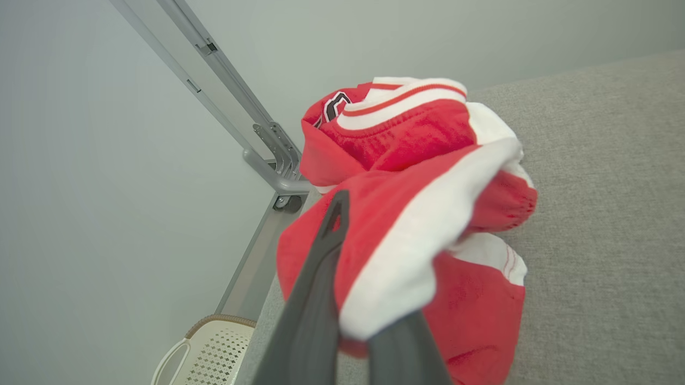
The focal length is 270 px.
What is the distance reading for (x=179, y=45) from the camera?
555 mm

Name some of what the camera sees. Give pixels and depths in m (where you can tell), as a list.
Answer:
- slanted frame bar [260, 129]: 0.714 m
- cream perforated basket [213, 350]
- garment [420, 160]

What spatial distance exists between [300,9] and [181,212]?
1.456 ft

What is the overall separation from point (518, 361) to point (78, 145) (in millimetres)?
573

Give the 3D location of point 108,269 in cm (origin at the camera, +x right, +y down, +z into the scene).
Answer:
(-36.9, 12.3, 41.1)

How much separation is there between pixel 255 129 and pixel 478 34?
55.0 cm

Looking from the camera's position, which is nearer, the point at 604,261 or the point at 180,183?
the point at 604,261

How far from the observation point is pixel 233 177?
2.067 feet

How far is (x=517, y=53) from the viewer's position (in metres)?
0.44

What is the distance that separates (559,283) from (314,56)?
533 millimetres

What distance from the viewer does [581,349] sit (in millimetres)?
127

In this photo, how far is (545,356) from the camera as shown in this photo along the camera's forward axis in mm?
133

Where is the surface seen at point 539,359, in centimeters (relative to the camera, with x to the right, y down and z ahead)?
(10.1, 8.6, 13.3)

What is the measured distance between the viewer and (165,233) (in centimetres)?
49.2

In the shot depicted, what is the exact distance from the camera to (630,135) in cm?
17.5

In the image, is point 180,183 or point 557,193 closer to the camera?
point 557,193

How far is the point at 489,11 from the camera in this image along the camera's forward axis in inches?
15.93
